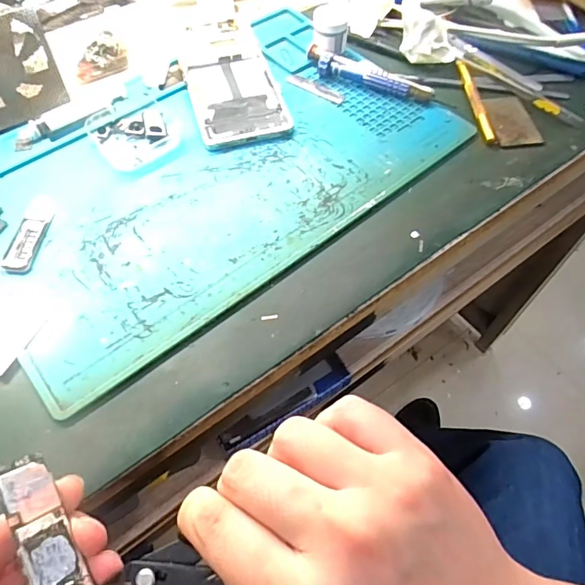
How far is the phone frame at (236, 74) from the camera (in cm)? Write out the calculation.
Edge pixels: (206, 19), (244, 143)
True size across the line of sight ≈ 11.6 cm
Size in the image = √((244 − 206)² + (143 − 19)²) = 130 px
Focal length ≈ 480 px
Distance from the camera = focal length × true size ÷ size in the image = 480 × 11.6 ÷ 130 = 42.8 cm
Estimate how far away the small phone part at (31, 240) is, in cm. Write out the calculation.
Edge pixels: (49, 197), (11, 273)
True size across the line of sight ≈ 6.1 cm
Size in the image = √((49 − 11)² + (273 − 197)²) = 85 px
Distance from the camera = focal length × true size ÷ size in the image = 480 × 6.1 ÷ 85 = 34.4 cm
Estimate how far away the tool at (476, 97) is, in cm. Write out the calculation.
Edge pixels: (458, 59), (492, 144)
True size across the line of sight ≈ 8.0 cm
Size in the image = √((492 − 458)² + (144 − 59)²) = 92 px
Distance from the camera = focal length × true size ÷ size in the image = 480 × 8.0 ÷ 92 = 41.7 cm
